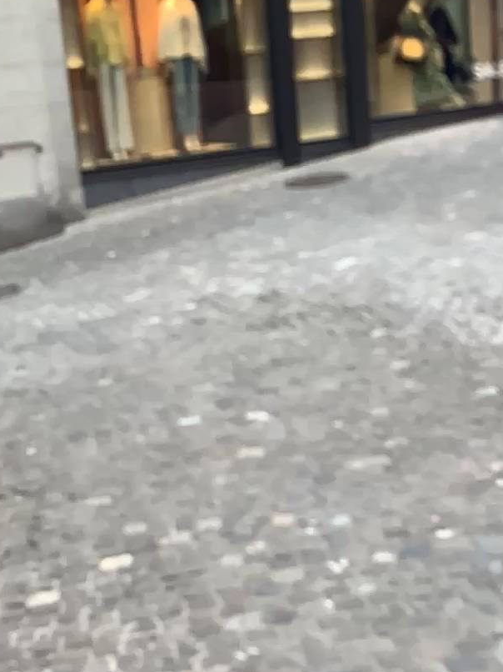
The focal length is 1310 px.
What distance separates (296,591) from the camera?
3863 mm

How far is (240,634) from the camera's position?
3.61 m

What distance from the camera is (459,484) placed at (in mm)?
4591

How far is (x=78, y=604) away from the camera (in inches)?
160
